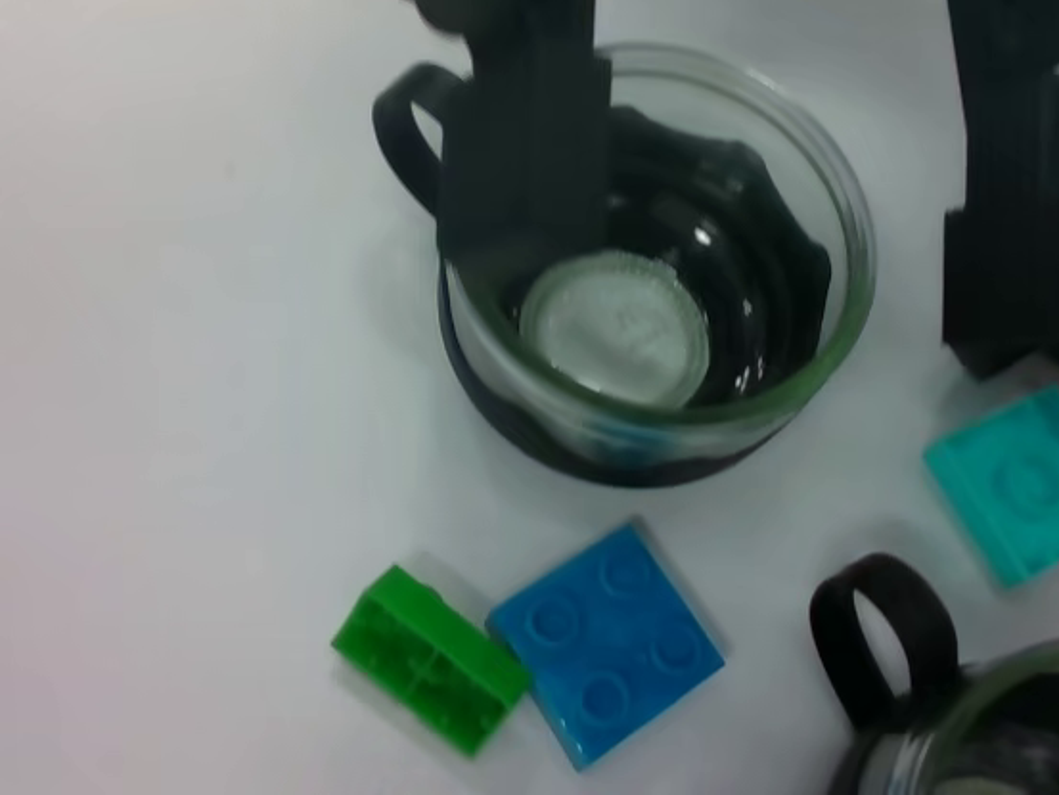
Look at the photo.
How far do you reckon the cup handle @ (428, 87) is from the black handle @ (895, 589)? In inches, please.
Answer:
4.8 inches
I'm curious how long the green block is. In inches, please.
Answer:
1.2 inches
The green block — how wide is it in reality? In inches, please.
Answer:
0.7 inches
